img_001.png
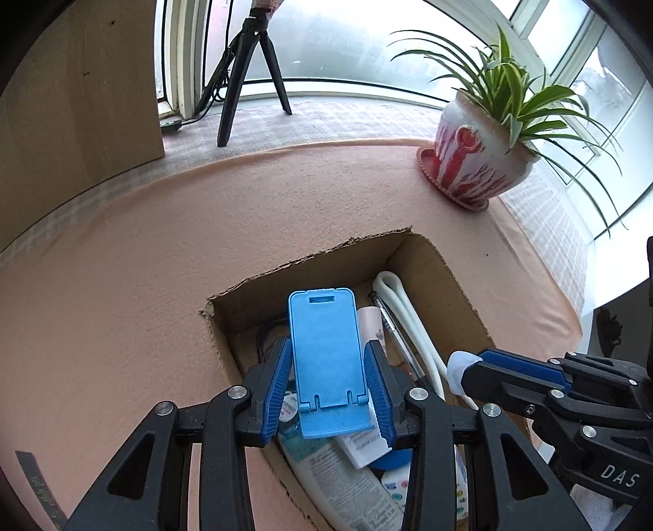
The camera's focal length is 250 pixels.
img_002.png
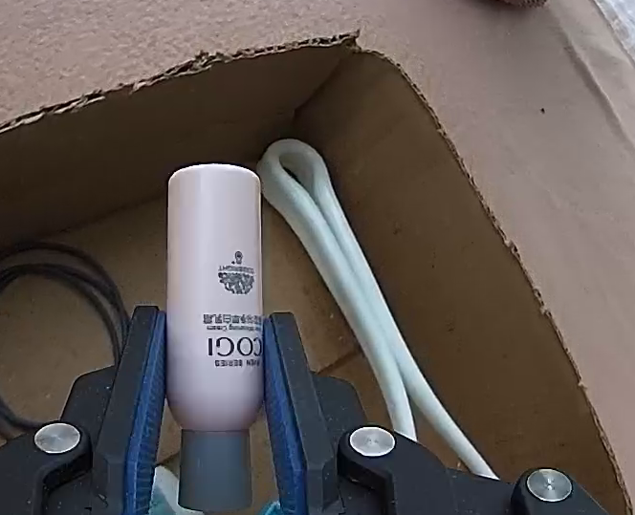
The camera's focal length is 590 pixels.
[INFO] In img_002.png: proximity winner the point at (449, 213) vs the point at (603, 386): point at (449, 213)
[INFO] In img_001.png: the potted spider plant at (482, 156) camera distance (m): 0.207
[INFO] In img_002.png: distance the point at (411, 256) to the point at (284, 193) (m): 0.048
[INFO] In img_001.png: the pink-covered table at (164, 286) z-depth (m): 0.164
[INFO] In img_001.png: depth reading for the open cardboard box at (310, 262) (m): 0.150
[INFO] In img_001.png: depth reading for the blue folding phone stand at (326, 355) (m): 0.116
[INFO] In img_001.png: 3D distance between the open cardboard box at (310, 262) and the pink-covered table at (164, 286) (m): 0.118
